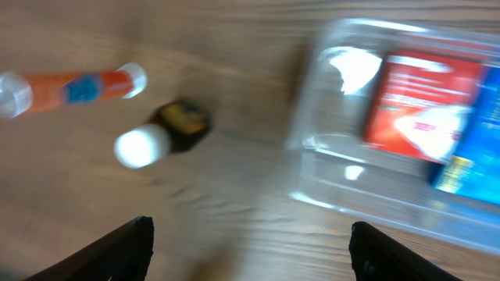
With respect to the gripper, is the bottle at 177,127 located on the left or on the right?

Left.

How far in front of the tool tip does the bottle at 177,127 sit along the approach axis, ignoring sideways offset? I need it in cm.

14.1 centimeters.

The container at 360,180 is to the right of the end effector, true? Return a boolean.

True

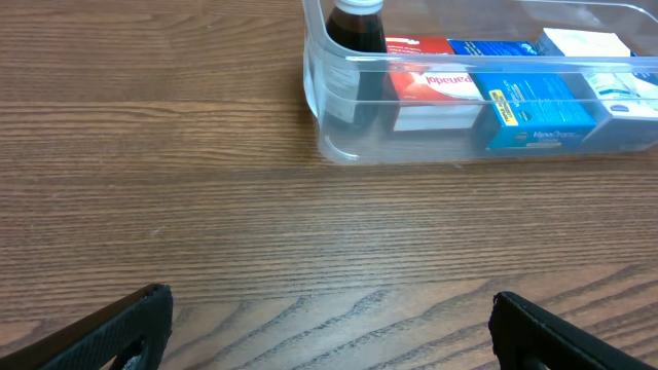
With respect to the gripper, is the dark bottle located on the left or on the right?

Right.

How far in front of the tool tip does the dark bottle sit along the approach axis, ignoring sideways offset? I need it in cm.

15.2 centimeters.

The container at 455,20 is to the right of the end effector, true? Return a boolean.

True

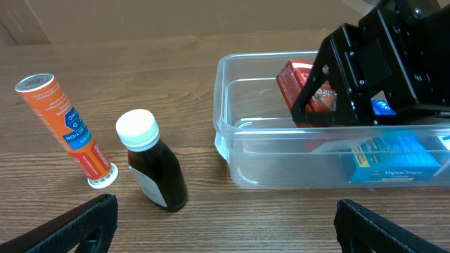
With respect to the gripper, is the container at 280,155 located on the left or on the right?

Right.

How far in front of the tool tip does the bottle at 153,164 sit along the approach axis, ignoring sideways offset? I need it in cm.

8.6 centimeters.

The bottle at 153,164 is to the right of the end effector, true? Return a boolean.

False

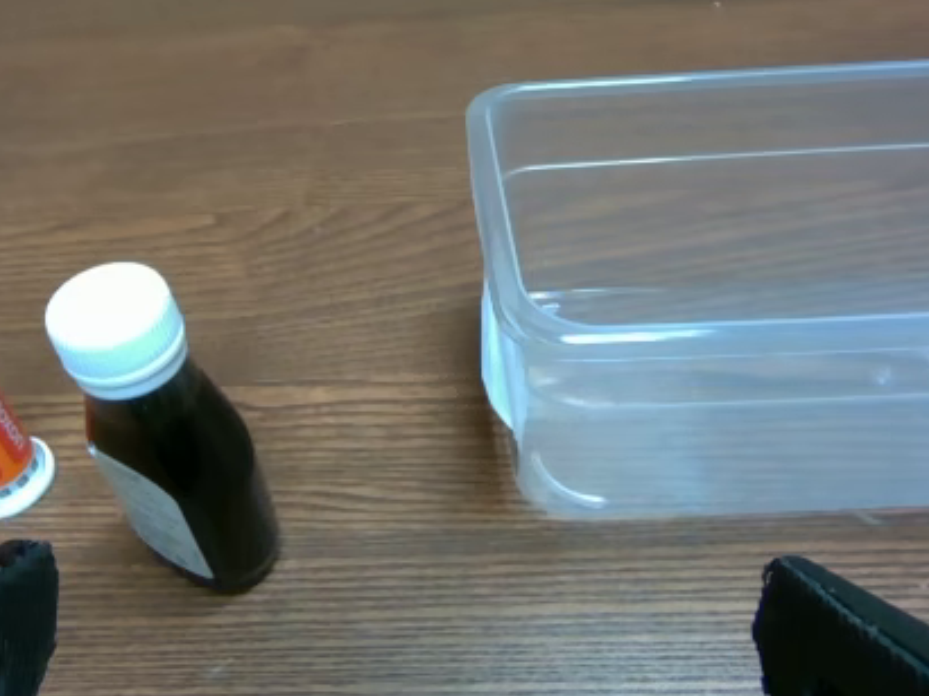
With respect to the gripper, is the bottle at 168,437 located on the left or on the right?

Left.

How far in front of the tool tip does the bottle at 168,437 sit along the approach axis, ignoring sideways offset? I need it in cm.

8.6 centimeters.

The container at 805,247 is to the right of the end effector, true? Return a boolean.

True

